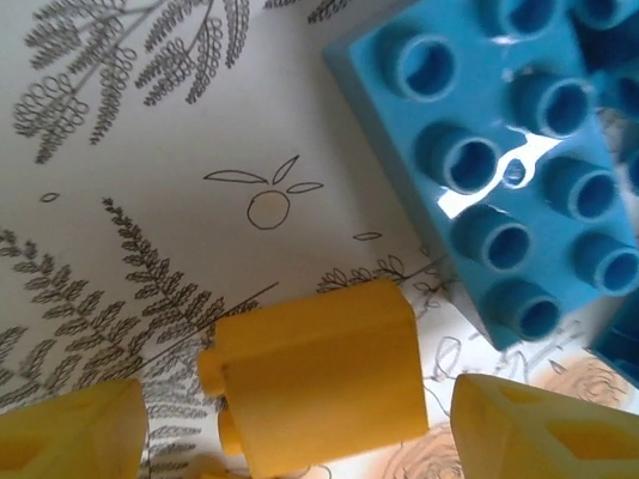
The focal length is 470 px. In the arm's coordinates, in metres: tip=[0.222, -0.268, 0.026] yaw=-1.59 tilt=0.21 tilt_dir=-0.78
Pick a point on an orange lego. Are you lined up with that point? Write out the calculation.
Orange lego: pixel (316, 375)
Where the gripper would land: (299, 397)
Offset right in the image ≈ 0.003 m
Offset up in the image ≈ 0.007 m
Image right, in the arm's axes = (cos(yaw), sin(yaw)) = (cos(-1.59), sin(-1.59)) = (-0.019, -1.000)
Image up, in the arm's axes = (-sin(yaw), cos(yaw)) = (1.000, -0.019)
Move = offset right × image right + offset up × image up = 0.003 × (-0.019, -1.000) + 0.007 × (1.000, -0.019) = (0.007, -0.003) m
Goal = tip + move = (0.222, -0.268) + (0.007, -0.003) = (0.229, -0.271) m
Length of the move = √(0.007² + (-0.003)²) = 0.008 m
Lined up (within 0.02 m)? 0.008 < 0.02, so yes
